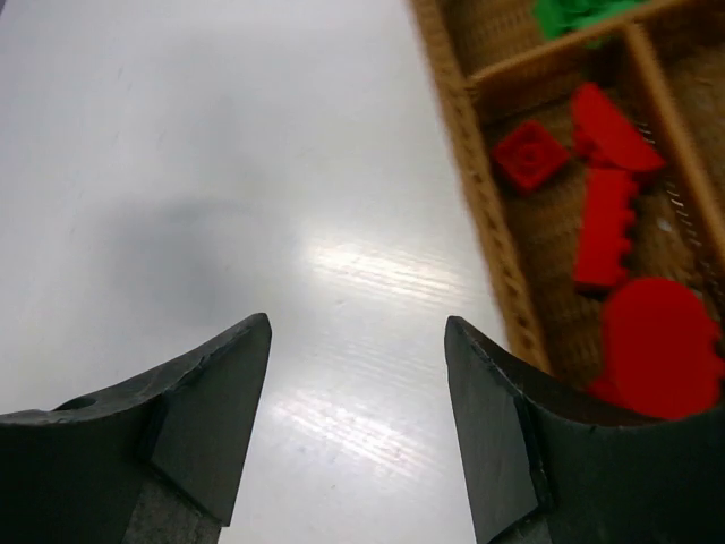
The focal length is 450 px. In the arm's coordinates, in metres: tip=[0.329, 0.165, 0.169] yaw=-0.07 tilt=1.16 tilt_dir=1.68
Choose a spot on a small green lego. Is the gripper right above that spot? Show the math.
Small green lego: at (560, 17)
Going straight down, the gripper lands at: (454, 354)
Gap right in the picture ≈ 0.081 m
Gap up in the picture ≈ 0.196 m
Picture right, in the arm's axes = (cos(yaw), sin(yaw)) = (cos(-0.07), sin(-0.07)) = (0.998, -0.070)
Picture up, in the arm's axes = (-sin(yaw), cos(yaw)) = (0.070, 0.998)
Move = gap right * picture right + gap up * picture up = 0.081 * (0.998, -0.070) + 0.196 * (0.070, 0.998) = (0.095, 0.190) m
Target = tip + move = (0.329, 0.165) + (0.095, 0.190) = (0.424, 0.355) m
Distance to move = sqrt(0.095^2 + 0.190^2) = 0.212 m
Lined up (within 0.02 m)? 0.212 >= 0.02, so no
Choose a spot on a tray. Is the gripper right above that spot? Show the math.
Tray: at (500, 90)
Going straight down, the gripper lands at: (454, 354)
Gap right in the picture ≈ 0.044 m
Gap up in the picture ≈ 0.151 m
Picture right, in the arm's axes = (cos(yaw), sin(yaw)) = (cos(-0.07), sin(-0.07)) = (0.998, -0.070)
Picture up, in the arm's axes = (-sin(yaw), cos(yaw)) = (0.070, 0.998)
Move = gap right * picture right + gap up * picture up = 0.044 * (0.998, -0.070) + 0.151 * (0.070, 0.998) = (0.054, 0.148) m
Target = tip + move = (0.329, 0.165) + (0.054, 0.148) = (0.383, 0.313) m
Distance to move = sqrt(0.054^2 + 0.148^2) = 0.158 m
Lined up (within 0.02 m)? 0.158 >= 0.02, so no
